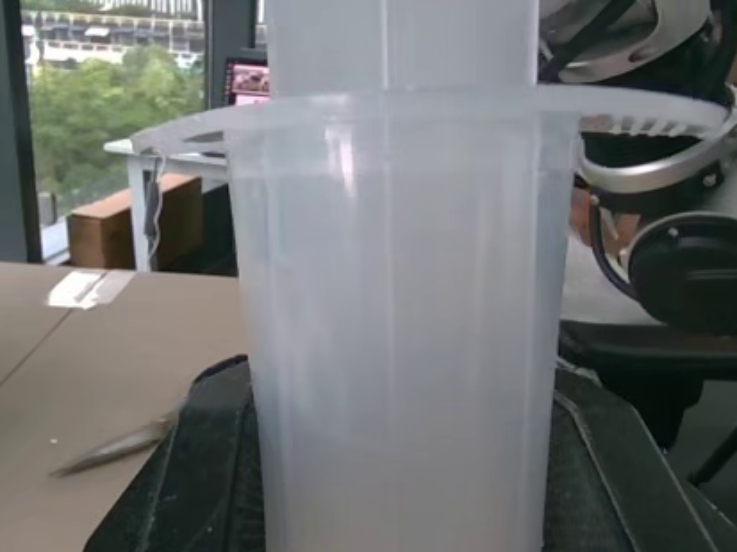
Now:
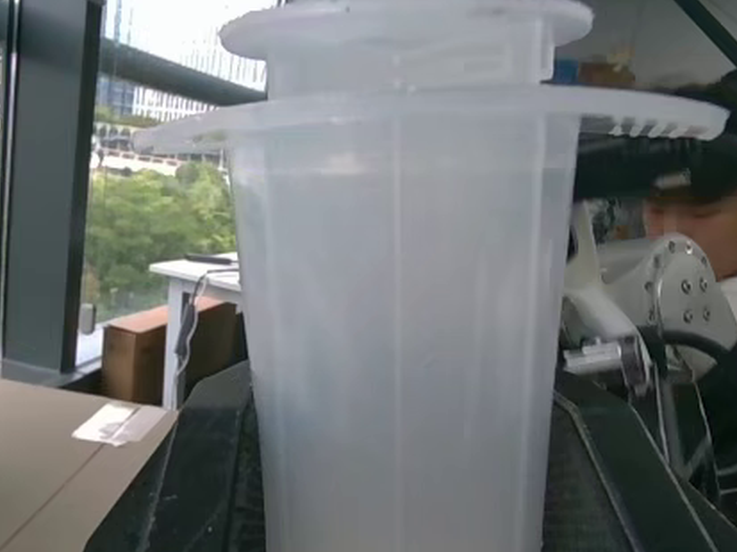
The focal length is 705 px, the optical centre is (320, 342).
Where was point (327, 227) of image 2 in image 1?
moved
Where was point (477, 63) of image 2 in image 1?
moved
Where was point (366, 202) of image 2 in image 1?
moved
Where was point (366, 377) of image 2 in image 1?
moved
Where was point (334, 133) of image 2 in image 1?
moved
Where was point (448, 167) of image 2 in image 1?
moved
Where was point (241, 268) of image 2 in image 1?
moved
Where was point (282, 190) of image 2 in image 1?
moved
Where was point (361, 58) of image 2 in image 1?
moved
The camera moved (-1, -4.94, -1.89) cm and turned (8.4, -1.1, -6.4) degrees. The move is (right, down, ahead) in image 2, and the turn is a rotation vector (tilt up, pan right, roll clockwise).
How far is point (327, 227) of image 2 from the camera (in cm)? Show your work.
In image 1: it moved, so can't triangulate
Depth ≈ 6.8 cm
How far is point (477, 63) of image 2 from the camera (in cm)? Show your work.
In image 1: it moved, so can't triangulate
Depth ≈ 6.8 cm
